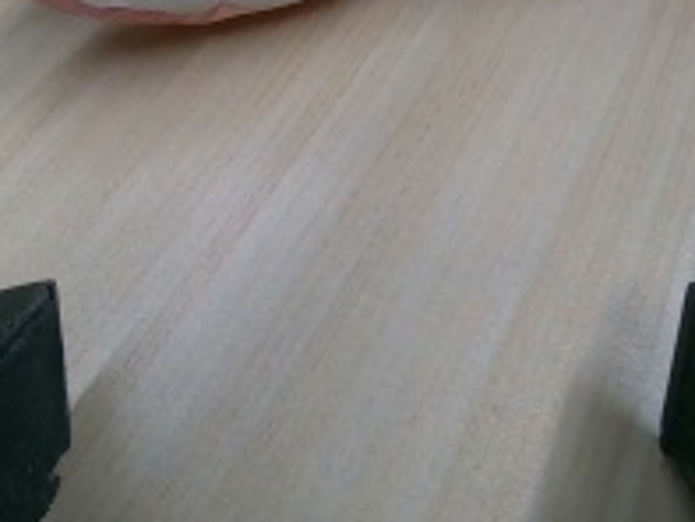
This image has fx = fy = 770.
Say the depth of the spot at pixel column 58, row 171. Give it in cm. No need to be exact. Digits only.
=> 12
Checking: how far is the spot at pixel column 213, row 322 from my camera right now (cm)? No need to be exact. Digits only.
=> 11
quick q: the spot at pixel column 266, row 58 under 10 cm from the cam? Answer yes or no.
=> no
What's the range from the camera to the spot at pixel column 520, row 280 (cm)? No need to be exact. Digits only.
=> 12
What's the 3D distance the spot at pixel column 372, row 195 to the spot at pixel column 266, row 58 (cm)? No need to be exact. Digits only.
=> 3
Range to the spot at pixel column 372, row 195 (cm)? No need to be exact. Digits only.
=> 12
